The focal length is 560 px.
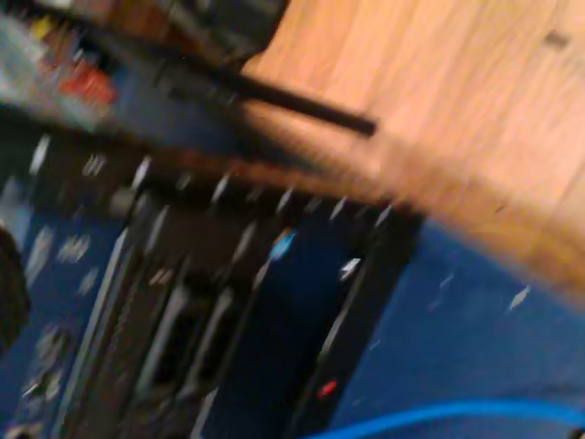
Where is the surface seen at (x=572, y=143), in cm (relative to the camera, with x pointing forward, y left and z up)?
(62.2, -30.3, 8.2)

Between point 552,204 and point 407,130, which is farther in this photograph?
point 407,130

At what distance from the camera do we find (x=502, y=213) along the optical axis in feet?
2.181

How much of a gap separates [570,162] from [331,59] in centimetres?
41.0

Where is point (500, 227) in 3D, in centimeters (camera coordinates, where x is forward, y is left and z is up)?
(66.3, -23.8, -1.2)

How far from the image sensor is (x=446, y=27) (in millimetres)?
744

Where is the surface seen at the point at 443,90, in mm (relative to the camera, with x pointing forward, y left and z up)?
(738, -191, 168)

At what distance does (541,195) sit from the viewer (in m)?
0.638

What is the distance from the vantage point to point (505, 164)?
67.1 centimetres

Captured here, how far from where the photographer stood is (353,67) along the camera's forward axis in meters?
0.851

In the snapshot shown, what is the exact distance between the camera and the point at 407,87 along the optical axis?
2.558 feet

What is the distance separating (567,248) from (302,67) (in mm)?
515

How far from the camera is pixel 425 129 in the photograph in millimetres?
752

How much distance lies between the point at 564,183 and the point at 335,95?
1.233 feet

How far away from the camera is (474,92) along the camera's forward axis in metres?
0.708

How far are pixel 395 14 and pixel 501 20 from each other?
0.543 ft

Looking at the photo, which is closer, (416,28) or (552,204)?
(552,204)

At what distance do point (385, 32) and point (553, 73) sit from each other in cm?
26.0

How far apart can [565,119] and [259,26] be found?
0.504 m

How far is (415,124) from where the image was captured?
2.507 ft
